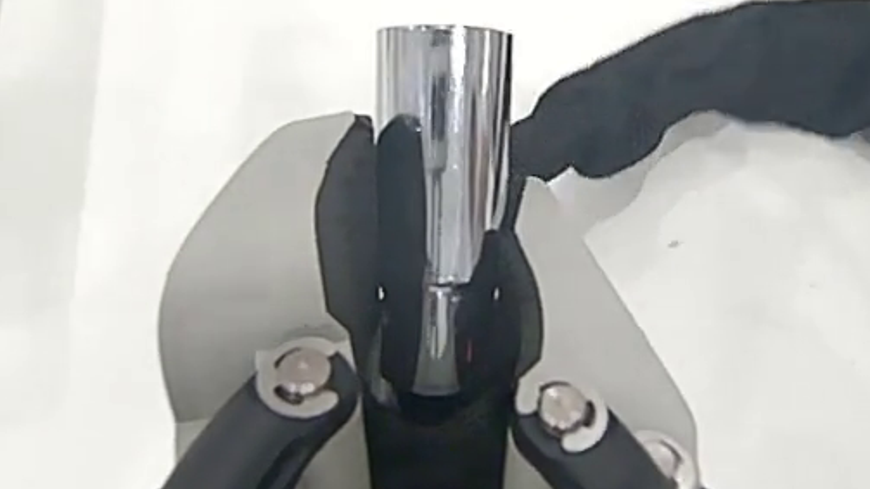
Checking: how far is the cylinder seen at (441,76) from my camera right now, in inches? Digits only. 4
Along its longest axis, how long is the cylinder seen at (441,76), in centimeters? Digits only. 5
